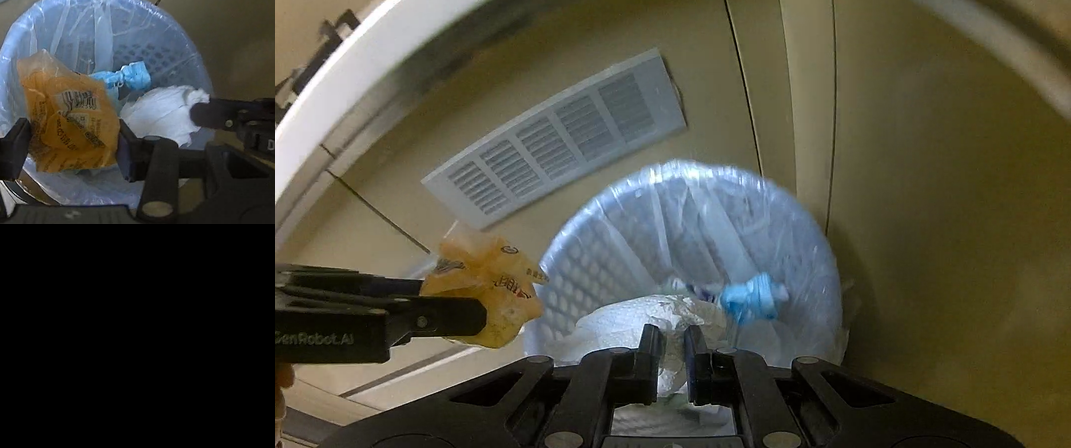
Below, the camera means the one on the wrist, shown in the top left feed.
Tell me which of the spot at x=180, y=64 and the upright orange wrapper near x=68, y=116 is more distant from the lens. the spot at x=180, y=64
Which one is closer to the lens, the bin near x=182, y=41 or the spot at x=103, y=146, in this image? the spot at x=103, y=146
Compute the depth of the spot at x=204, y=166 in camera coordinates. In centimeters, please. approx. 10.0 cm
What is the direct line distance between the bin near x=182, y=41 and the upright orange wrapper near x=68, y=116 (centimeters)? approx. 24.7 cm
